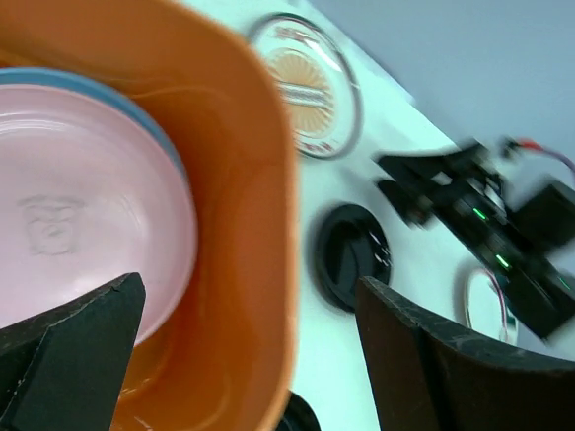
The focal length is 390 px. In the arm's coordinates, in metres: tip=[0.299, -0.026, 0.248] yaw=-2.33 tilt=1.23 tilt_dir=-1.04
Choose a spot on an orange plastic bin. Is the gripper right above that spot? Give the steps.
Orange plastic bin: pixel (203, 399)
Going straight down, the gripper lands at: (98, 311)
Offset right in the image ≈ 0.056 m
Offset up in the image ≈ -0.062 m
Image right, in the arm's axes = (cos(yaw), sin(yaw)) = (cos(-2.33), sin(-2.33)) = (-0.688, -0.725)
Image up, in the arm's axes = (-sin(yaw), cos(yaw)) = (0.725, -0.688)
Move = offset right × image right + offset up × image up = 0.056 × (-0.688, -0.725) + (-0.062) × (0.725, -0.688) = (-0.083, 0.002) m
Target = tip + move = (0.299, -0.026) + (-0.083, 0.002) = (0.216, -0.024) m
Distance to move = √((-0.083)² + 0.002²) = 0.083 m
Lined up (within 0.02 m)? 0.083 ≥ 0.02, so no
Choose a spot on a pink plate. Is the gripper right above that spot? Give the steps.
Pink plate: pixel (72, 201)
Going straight down, the gripper lands at: (98, 311)
Offset right in the image ≈ -0.033 m
Offset up in the image ≈ 0.079 m
Image right, in the arm's axes = (cos(yaw), sin(yaw)) = (cos(-2.33), sin(-2.33)) = (-0.688, -0.725)
Image up, in the arm's axes = (-sin(yaw), cos(yaw)) = (0.725, -0.688)
Move = offset right × image right + offset up × image up = -0.033 × (-0.688, -0.725) + 0.079 × (0.725, -0.688) = (0.080, -0.030) m
Target = tip + move = (0.299, -0.026) + (0.080, -0.030) = (0.379, -0.056) m
Distance to move = √(0.080² + (-0.030)²) = 0.085 m
Lined up (within 0.02 m)? 0.085 ≥ 0.02, so no
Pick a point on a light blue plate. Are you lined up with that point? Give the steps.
Light blue plate: pixel (38, 76)
Going straight down, the gripper lands at: (98, 311)
Offset right in the image ≈ -0.070 m
Offset up in the image ≈ 0.145 m
Image right, in the arm's axes = (cos(yaw), sin(yaw)) = (cos(-2.33), sin(-2.33)) = (-0.688, -0.725)
Image up, in the arm's axes = (-sin(yaw), cos(yaw)) = (0.725, -0.688)
Move = offset right × image right + offset up × image up = -0.070 × (-0.688, -0.725) + 0.145 × (0.725, -0.688) = (0.153, -0.049) m
Target = tip + move = (0.299, -0.026) + (0.153, -0.049) = (0.452, -0.075) m
Distance to move = √(0.153² + (-0.049)²) = 0.161 m
Lined up (within 0.02 m)? 0.161 ≥ 0.02, so no
